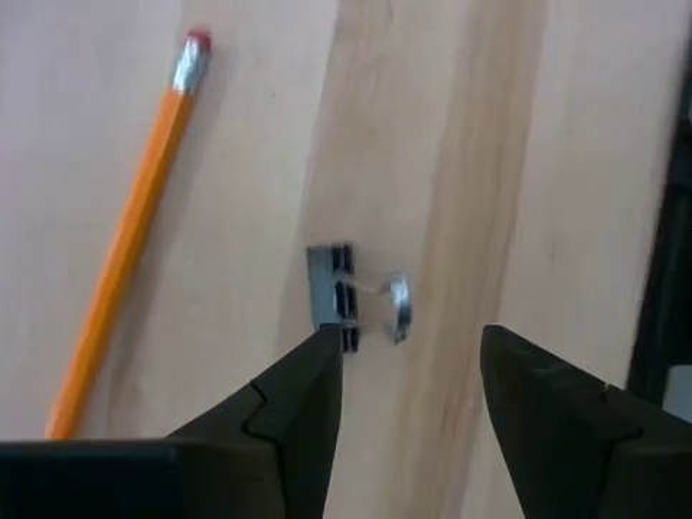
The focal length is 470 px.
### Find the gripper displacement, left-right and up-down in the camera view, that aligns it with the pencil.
left 6.8 cm, up 4.7 cm

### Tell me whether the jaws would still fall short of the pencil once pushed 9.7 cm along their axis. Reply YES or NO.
NO

